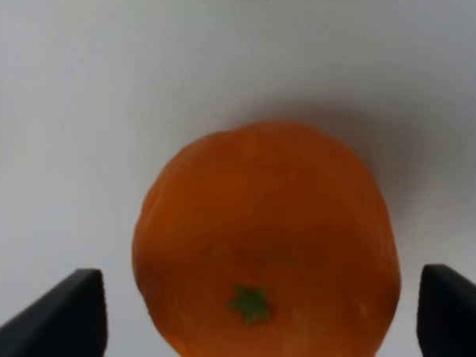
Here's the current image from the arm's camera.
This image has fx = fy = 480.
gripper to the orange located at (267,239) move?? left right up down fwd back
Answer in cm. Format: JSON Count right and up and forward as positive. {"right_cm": 0.2, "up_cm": 1.2, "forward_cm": 0.3}
